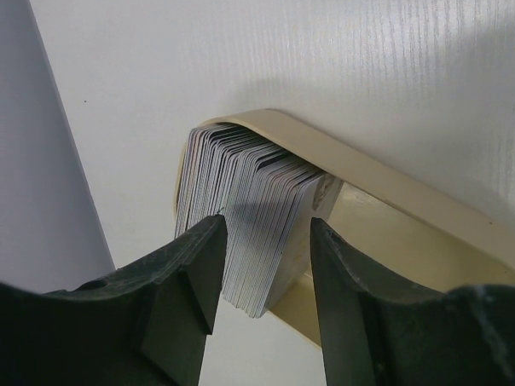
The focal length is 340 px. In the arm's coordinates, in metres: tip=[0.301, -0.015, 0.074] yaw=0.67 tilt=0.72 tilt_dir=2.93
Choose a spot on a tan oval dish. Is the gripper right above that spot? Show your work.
Tan oval dish: at (401, 190)
Where the gripper would land: (273, 215)
Error right in the image ≈ 0.049 m
Error up in the image ≈ 0.011 m
Image right, in the arm's axes = (cos(yaw), sin(yaw)) = (cos(0.67), sin(0.67)) = (0.784, 0.621)
Image up, in the arm's axes = (-sin(yaw), cos(yaw)) = (-0.621, 0.784)
Move = error right × image right + error up × image up = 0.049 × (0.784, 0.621) + 0.011 × (-0.621, 0.784) = (0.032, 0.039) m
New position = tip + move = (0.301, -0.015) + (0.032, 0.039) = (0.333, 0.024) m
Distance to move = √(0.032² + 0.039²) = 0.050 m
Lined up (within 0.02 m)? 0.050 ≥ 0.02, so no
